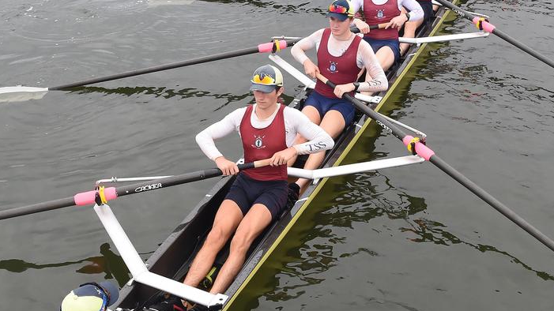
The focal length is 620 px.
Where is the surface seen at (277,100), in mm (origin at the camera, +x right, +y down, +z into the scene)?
(13, -684, 7652)

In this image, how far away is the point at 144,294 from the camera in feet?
21.6

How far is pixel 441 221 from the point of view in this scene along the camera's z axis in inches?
347

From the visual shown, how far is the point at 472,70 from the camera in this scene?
510 inches

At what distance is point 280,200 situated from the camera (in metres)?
7.66

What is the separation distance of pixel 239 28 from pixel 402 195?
22.8ft

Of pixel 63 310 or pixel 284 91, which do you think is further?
pixel 284 91

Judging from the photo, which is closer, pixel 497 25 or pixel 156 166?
pixel 156 166

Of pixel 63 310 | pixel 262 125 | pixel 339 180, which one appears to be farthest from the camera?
pixel 339 180

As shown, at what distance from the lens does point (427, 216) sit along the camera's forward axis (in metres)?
8.89

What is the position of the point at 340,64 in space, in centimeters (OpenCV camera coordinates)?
(98, -141, 949)

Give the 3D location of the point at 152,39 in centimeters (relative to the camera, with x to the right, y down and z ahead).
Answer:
(-277, -259, 1369)

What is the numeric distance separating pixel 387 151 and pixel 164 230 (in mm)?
4022

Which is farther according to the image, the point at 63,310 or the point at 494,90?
the point at 494,90

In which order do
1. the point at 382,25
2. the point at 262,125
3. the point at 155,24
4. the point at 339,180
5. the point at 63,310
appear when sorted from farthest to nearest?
1. the point at 155,24
2. the point at 382,25
3. the point at 339,180
4. the point at 262,125
5. the point at 63,310

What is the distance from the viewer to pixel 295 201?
8.02 m

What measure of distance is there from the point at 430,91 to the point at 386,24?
6.10 feet

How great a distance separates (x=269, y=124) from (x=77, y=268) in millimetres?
3005

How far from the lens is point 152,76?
12.4 metres

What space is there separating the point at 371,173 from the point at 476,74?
14.8 ft

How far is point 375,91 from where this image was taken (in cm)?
955

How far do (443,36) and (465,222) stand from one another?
4.72m

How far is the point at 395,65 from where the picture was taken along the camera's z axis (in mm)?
11513
